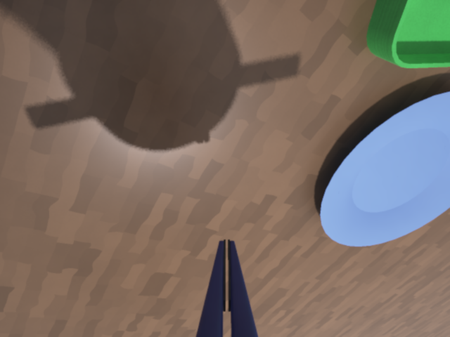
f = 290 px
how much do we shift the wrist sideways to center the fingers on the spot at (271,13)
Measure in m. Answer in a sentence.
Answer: That's 0.021 m to the right.
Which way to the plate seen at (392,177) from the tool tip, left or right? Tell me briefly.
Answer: Hmm, right.
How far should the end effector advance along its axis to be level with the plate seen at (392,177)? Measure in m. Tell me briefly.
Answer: About 0.095 m, forward only.
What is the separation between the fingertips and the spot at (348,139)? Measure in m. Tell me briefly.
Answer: About 0.120 m.
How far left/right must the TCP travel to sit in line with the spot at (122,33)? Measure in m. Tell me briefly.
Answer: Estimate: 0.047 m to the left.
